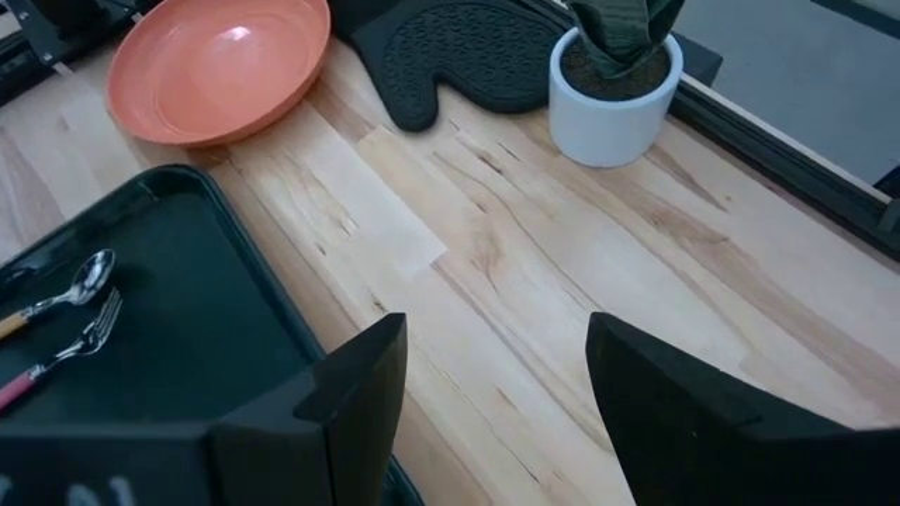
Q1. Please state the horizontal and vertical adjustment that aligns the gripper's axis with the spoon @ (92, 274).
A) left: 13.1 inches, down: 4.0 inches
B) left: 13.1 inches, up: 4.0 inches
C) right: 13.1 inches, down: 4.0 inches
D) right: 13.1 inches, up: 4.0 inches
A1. A

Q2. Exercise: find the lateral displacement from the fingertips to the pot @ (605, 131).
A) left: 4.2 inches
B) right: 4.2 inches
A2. B

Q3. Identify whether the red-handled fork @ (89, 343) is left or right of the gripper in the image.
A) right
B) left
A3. B

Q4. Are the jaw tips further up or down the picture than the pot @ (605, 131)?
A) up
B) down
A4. B

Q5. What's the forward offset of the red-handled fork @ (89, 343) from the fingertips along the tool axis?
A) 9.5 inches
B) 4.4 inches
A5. A

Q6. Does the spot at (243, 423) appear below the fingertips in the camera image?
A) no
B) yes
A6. B

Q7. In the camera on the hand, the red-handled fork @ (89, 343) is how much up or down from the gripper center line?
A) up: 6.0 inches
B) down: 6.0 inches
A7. B

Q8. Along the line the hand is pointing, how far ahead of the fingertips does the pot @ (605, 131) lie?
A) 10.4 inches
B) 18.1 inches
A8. A

